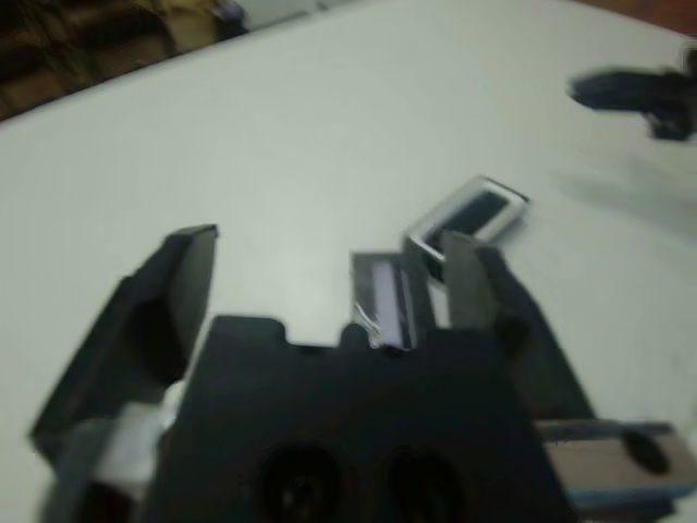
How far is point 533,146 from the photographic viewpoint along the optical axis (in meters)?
0.342

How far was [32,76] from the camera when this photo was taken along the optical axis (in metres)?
1.704

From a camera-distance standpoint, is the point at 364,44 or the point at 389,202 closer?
the point at 389,202

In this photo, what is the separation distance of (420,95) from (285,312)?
1.154 feet

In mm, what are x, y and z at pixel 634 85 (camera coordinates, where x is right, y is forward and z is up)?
(228, 231, 132)

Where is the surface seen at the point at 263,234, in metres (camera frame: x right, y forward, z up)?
(-0.060, 0.290, 0.025)

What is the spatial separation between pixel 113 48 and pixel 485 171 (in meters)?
2.362

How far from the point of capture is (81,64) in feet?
6.101

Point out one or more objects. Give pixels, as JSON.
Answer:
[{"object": "lid", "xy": [387, 301]}]

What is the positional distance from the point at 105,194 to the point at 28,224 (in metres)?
0.077

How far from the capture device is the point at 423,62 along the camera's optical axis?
480 mm

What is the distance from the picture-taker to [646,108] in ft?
0.767

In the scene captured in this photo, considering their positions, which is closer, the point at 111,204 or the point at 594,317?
the point at 594,317

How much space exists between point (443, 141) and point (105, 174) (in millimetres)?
384

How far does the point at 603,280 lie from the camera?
239 mm

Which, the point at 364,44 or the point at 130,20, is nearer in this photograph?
the point at 364,44

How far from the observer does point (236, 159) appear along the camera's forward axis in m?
0.363

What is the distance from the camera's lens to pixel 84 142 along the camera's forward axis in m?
0.410
